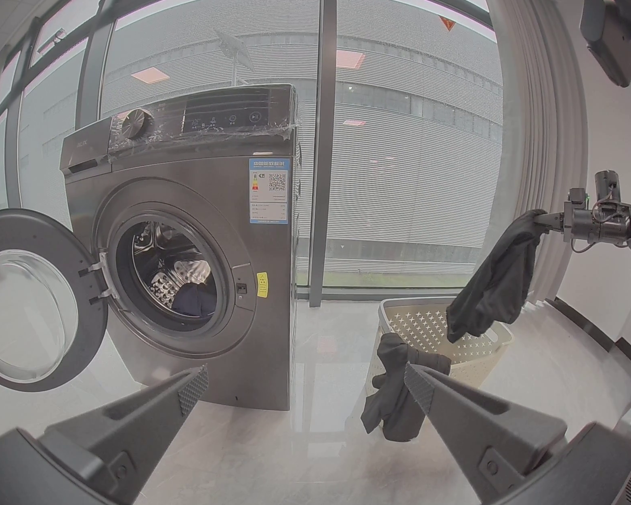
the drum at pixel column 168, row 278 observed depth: 51.2 cm
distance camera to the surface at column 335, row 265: 123.4 cm
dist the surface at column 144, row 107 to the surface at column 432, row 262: 152.3 cm
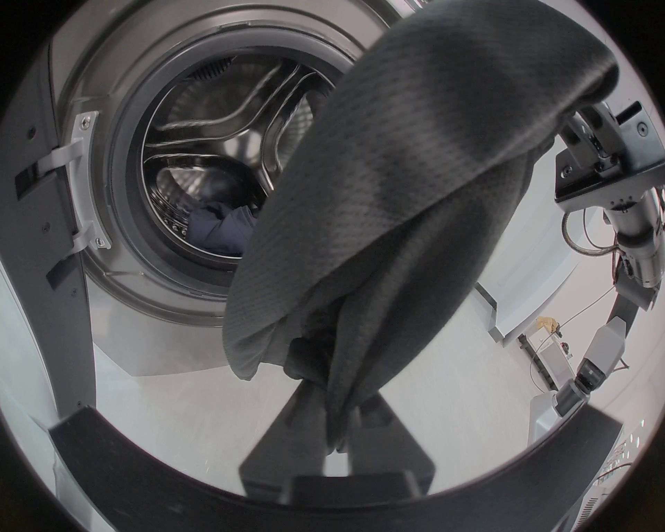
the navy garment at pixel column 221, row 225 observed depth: 27.6 cm
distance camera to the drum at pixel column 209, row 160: 31.7 cm
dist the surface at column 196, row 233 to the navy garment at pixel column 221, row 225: 5.5 cm
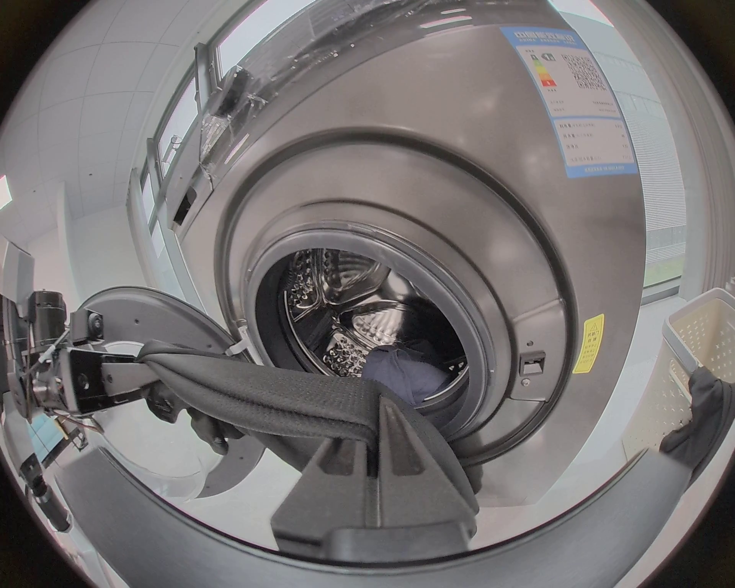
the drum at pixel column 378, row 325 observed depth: 54.5 cm
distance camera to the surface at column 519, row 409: 14.8 cm
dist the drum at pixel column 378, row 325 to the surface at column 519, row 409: 41.6 cm
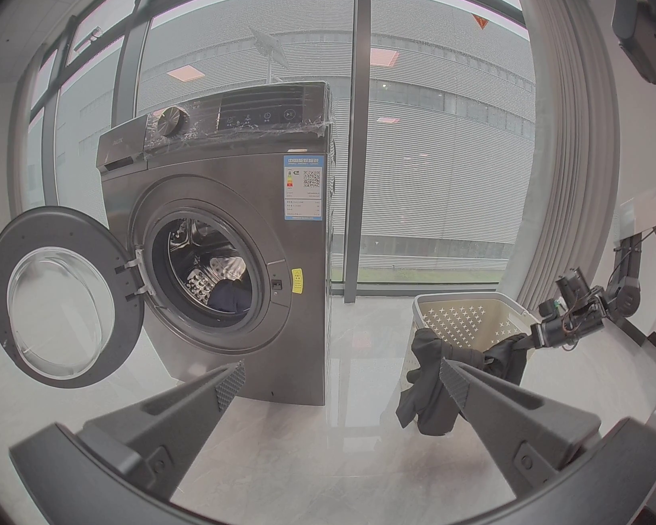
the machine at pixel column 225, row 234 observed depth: 37.7 cm
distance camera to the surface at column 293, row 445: 47.6 cm
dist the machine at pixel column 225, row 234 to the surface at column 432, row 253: 116.7 cm
